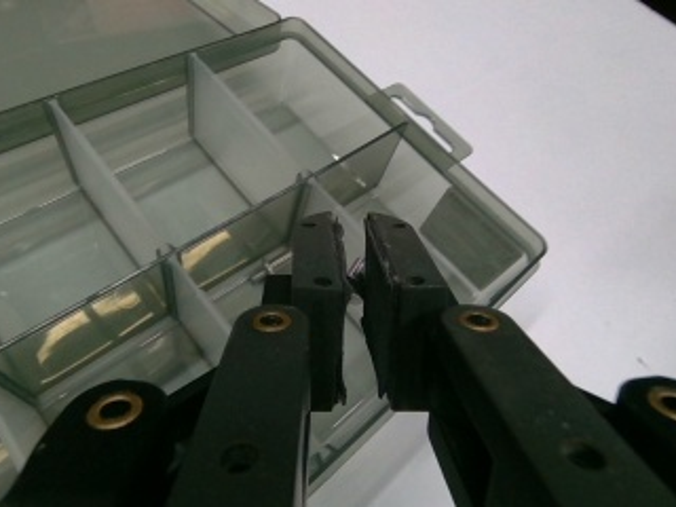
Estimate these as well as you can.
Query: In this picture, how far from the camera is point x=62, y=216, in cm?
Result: Maybe 15.7 cm.
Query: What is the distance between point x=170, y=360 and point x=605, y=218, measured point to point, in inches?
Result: Looks like 8.1 in.
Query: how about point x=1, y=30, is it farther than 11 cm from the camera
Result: Yes.
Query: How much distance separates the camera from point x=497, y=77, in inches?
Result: The camera is 10.3 in from point x=497, y=77.
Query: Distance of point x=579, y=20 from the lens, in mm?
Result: 318 mm from the camera.
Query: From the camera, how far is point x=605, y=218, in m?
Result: Looks like 0.224 m.
